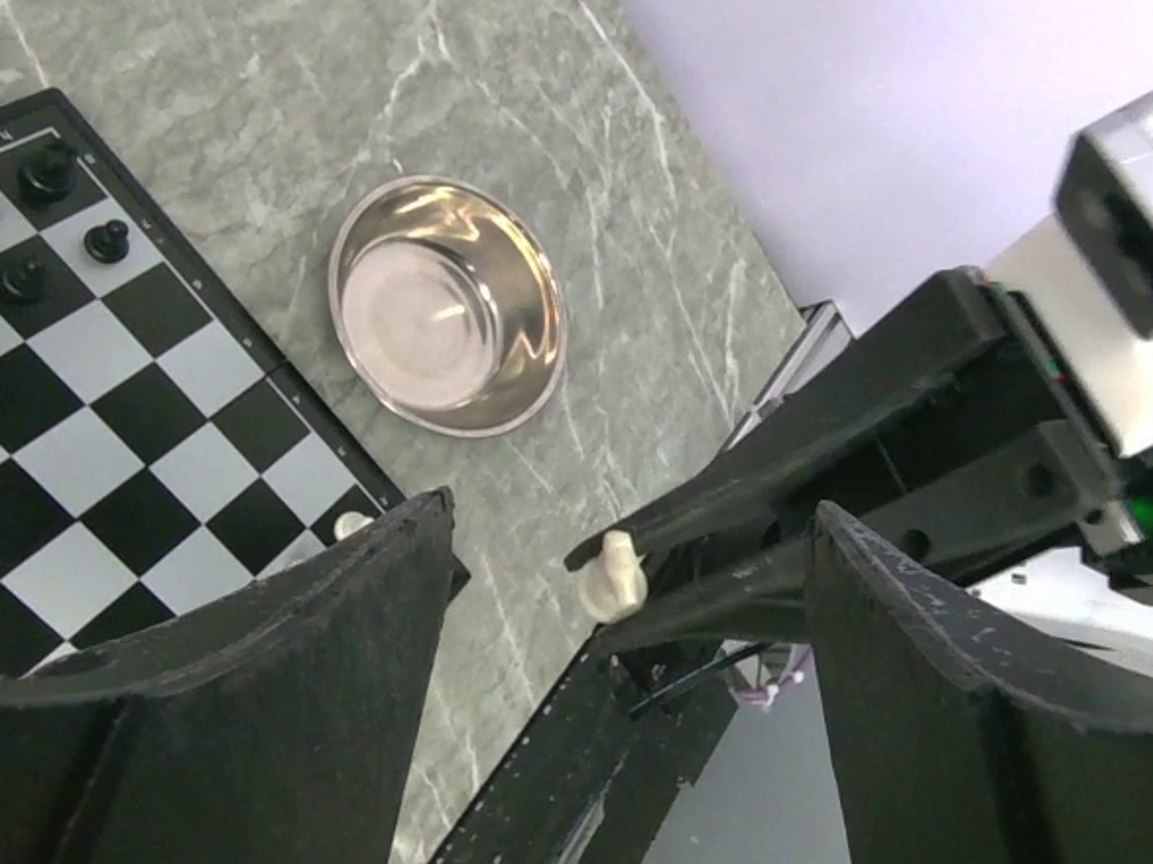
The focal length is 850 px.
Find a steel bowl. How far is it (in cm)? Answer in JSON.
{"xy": [445, 304], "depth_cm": 47.5}
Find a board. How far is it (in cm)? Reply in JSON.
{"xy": [97, 461], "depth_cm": 33.2}
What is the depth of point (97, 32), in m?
0.376
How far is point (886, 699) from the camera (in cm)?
9.6
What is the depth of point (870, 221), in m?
0.688
